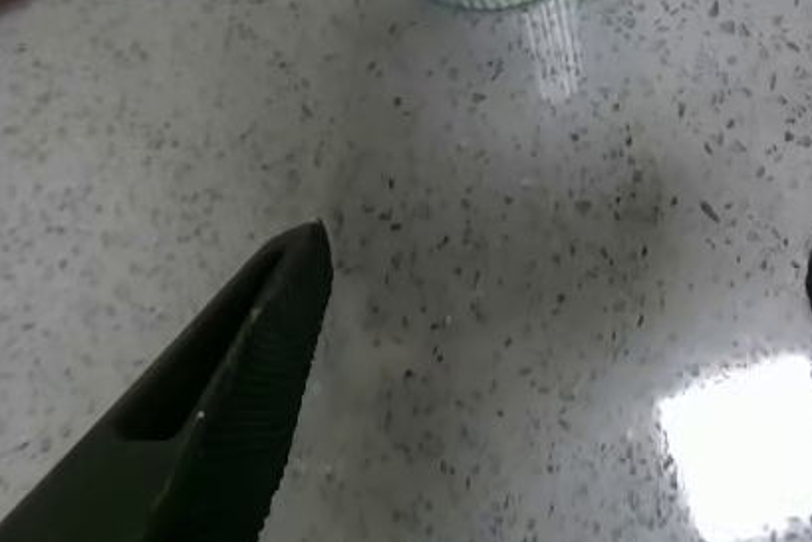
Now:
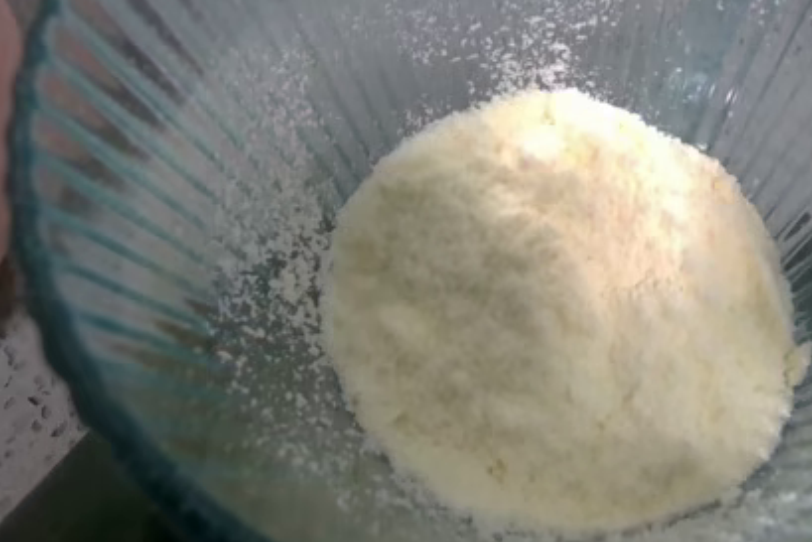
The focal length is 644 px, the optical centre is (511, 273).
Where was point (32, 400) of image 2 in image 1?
out of view
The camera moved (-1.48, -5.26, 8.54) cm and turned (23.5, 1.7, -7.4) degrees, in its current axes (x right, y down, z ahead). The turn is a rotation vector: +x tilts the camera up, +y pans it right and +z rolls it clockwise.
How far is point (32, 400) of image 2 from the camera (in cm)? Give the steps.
Same point in image 1: out of view, so can't triangulate
Depth by eye ≈ 14.8 cm
